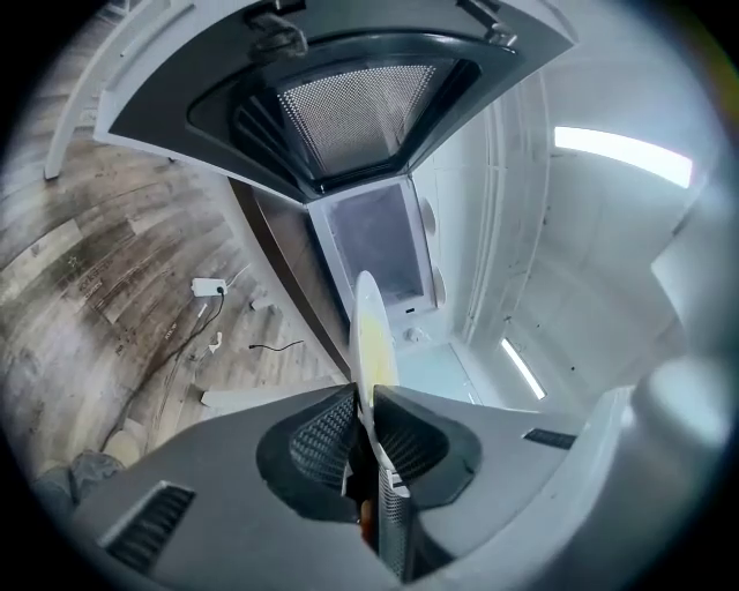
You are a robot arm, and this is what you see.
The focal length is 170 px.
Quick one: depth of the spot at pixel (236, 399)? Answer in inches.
The depth is 19.4 in.
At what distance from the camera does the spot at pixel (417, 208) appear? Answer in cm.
Depth: 35.4 cm.
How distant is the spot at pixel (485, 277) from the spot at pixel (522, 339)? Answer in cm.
roughly 176.2 cm
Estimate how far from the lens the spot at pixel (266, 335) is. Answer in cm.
The camera is 114.8 cm from the spot at pixel (266, 335).
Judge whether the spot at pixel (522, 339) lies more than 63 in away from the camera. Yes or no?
yes
